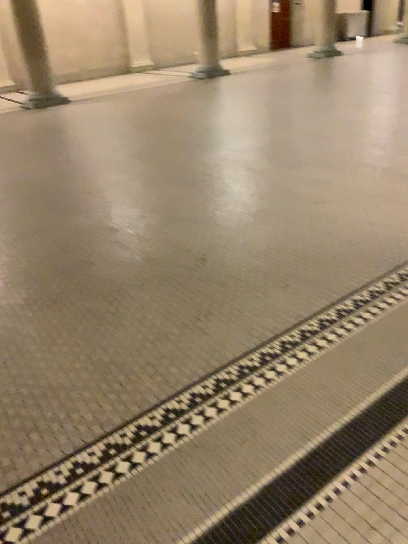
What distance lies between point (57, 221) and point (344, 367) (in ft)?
8.35

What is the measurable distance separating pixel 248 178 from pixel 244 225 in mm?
1044

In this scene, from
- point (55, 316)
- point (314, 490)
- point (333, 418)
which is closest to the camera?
point (314, 490)

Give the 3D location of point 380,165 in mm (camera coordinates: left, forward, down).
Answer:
(-1627, 4141, -921)

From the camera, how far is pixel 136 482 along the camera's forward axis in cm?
147

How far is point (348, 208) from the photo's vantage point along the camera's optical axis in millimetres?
3342

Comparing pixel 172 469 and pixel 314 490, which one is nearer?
pixel 314 490

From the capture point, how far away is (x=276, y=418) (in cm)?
166

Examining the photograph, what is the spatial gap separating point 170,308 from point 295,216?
137 centimetres

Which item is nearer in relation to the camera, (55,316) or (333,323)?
(333,323)

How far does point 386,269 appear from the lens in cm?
252

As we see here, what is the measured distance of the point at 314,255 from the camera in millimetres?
2732

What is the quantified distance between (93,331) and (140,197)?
1852 mm

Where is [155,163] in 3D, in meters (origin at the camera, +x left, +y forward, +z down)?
(0.50, 4.68, -1.06)

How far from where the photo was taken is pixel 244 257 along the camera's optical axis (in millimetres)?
2779

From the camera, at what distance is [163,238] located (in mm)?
3117

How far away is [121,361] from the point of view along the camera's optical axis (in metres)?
2.02

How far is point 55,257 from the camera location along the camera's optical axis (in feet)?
9.84

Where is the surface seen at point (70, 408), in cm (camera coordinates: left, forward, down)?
(53, 179, 56)

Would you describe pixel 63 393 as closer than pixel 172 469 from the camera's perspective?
No

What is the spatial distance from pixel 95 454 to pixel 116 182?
3.07 m

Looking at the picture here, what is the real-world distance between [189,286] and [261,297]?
0.42m

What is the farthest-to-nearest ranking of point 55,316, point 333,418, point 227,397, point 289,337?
point 55,316
point 289,337
point 227,397
point 333,418
